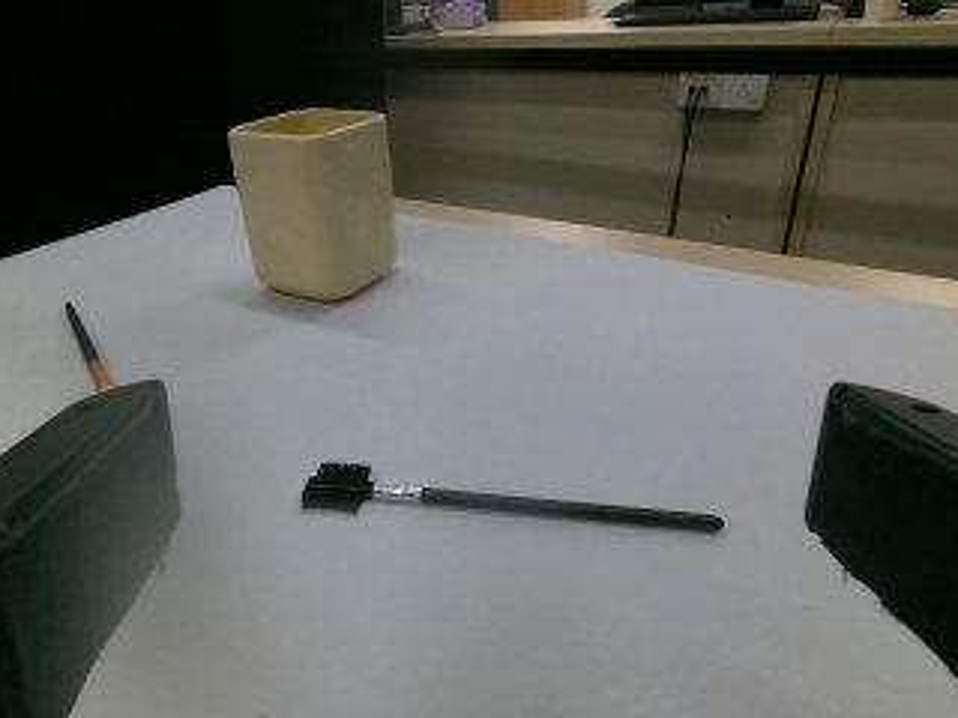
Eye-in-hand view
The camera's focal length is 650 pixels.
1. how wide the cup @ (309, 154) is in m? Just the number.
0.098
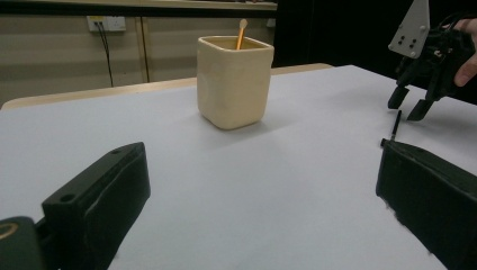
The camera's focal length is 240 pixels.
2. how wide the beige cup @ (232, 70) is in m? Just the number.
0.098
